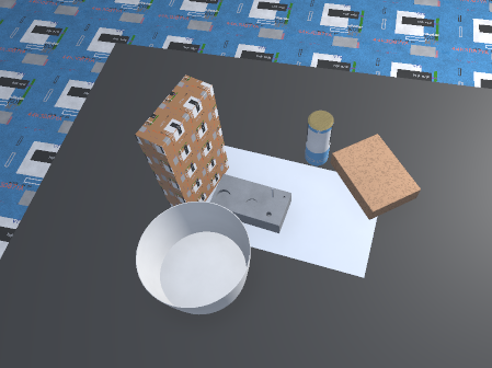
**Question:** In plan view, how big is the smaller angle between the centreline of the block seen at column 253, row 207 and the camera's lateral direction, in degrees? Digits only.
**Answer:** 21

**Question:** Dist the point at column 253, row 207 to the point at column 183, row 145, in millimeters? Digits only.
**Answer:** 212

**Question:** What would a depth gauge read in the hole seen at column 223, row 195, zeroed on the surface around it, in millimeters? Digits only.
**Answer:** 9

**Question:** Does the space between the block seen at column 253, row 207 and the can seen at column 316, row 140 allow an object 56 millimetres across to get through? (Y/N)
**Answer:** Y

